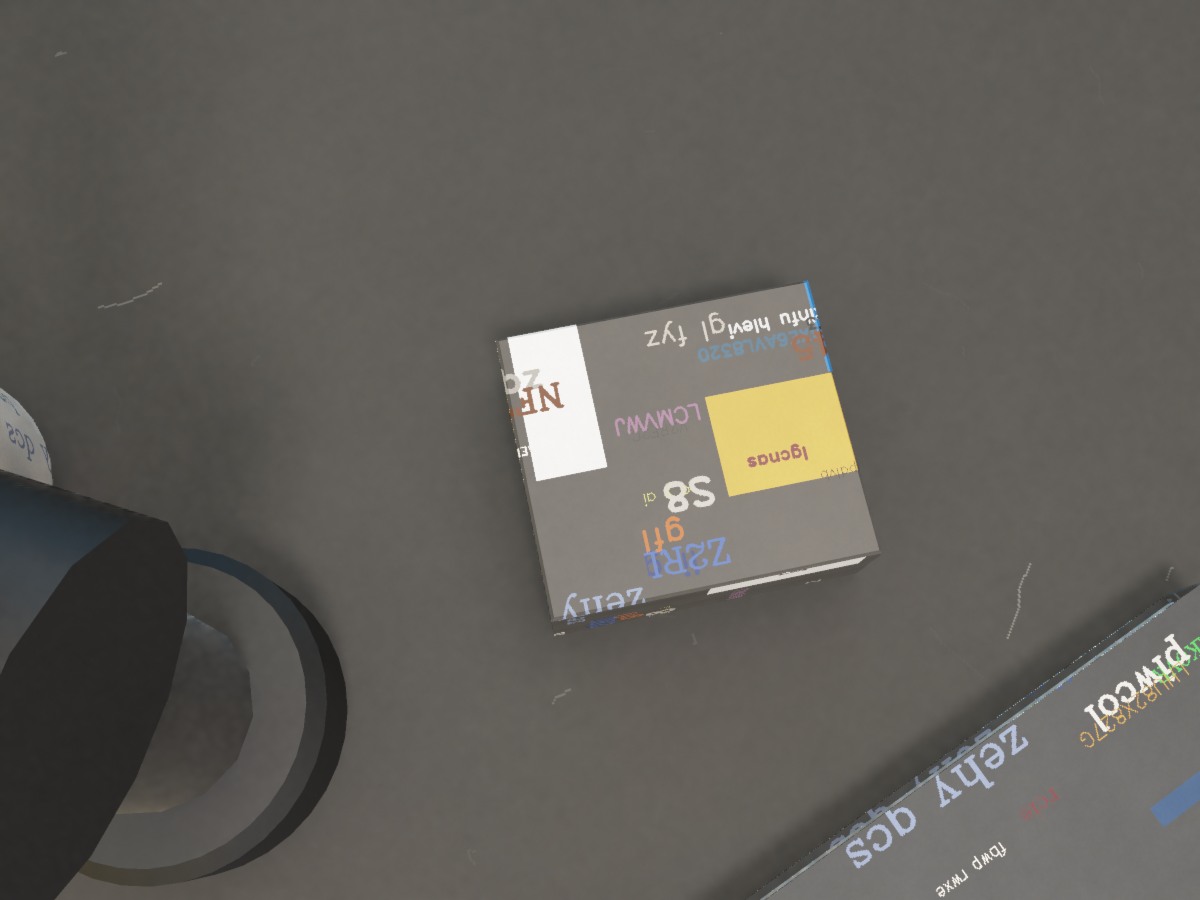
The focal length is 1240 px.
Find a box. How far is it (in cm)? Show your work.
Pixel: (685, 457)
Edge pixels: (525, 488), (846, 423)
Apparent size = sqrt((846 - 525)**2 + (488 - 423)**2) = 328 px
Real size ~ 8.3 cm
Distance = focal length * real size / apparent size = 1240 * 8.3 / 328 = 31.4 cm
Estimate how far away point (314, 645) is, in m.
0.29
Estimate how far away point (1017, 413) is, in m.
0.35
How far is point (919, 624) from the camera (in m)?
0.33
